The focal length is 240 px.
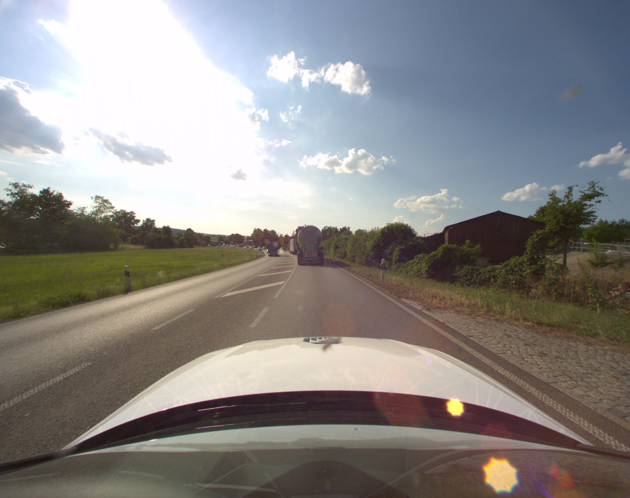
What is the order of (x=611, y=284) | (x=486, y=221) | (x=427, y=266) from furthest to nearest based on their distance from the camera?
1. (x=486, y=221)
2. (x=427, y=266)
3. (x=611, y=284)

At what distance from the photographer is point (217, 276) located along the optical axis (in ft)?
45.9

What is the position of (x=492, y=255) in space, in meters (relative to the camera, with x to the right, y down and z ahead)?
(24.48, 1.05, 33.36)

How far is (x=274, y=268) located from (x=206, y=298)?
1156 centimetres

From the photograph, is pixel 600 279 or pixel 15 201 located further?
pixel 15 201

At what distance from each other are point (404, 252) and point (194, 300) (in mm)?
12740

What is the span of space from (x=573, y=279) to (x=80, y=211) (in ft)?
272

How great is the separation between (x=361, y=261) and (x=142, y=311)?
17.1 metres

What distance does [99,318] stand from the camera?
5.34 m

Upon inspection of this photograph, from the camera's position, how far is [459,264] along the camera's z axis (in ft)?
34.1

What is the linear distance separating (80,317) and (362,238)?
18976mm

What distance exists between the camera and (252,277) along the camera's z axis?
12.9 metres

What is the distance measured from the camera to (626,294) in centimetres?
585

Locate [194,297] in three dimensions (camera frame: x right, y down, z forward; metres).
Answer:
(-4.11, 1.62, 7.72)

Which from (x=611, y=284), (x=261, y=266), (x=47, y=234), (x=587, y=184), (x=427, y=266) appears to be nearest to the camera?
(x=611, y=284)

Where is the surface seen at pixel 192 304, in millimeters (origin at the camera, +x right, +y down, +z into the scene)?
(-3648, 1611, 6772)

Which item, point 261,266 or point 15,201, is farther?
point 15,201

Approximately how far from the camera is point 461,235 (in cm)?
3496

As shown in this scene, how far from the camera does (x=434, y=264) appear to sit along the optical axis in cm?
1115

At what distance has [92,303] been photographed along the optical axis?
7337 mm

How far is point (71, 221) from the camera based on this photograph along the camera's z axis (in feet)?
180

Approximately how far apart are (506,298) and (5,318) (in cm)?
1326
